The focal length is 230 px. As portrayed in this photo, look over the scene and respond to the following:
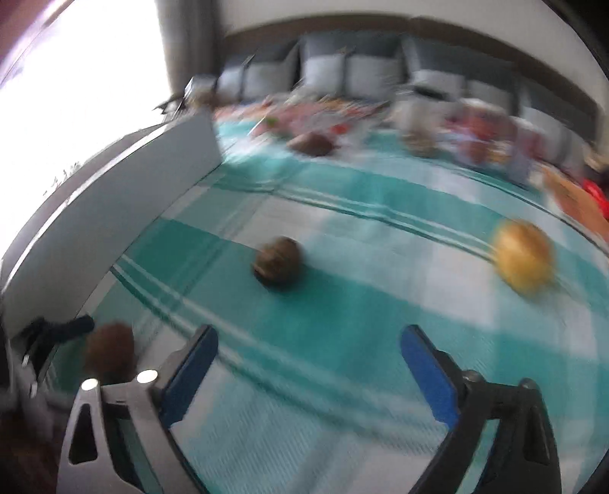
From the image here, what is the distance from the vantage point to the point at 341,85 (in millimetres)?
898

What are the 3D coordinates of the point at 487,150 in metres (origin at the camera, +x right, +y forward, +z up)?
(0.282, 0.258, 0.175)

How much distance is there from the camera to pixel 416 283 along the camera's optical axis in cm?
16.8

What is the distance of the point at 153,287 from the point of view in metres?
0.186

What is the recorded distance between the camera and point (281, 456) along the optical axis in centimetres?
9.8

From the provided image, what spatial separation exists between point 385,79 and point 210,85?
1067 mm

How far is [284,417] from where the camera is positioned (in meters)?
0.114

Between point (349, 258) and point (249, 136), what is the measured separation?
0.349m

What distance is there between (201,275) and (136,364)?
98 mm

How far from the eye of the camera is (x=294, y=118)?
351 millimetres

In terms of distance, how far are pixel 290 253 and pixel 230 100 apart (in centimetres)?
146.2

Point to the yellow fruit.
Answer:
(523, 262)

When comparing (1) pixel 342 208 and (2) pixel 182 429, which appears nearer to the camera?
(2) pixel 182 429

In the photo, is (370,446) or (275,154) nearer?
(370,446)

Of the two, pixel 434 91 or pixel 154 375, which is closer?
pixel 154 375

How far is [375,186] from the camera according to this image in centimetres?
25.9

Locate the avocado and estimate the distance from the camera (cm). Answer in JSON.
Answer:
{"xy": [277, 265], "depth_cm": 16.6}

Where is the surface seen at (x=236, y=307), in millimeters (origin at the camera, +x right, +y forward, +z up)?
(-53, 167, -35)

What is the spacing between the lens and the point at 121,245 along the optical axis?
0.222 m
